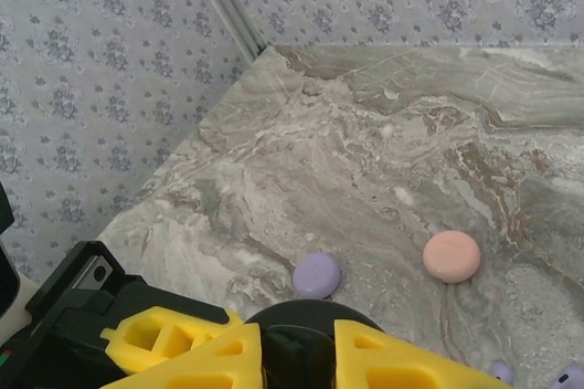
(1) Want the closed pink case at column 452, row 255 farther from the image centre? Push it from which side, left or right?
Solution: left
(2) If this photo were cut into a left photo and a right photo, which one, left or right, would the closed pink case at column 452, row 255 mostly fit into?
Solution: right
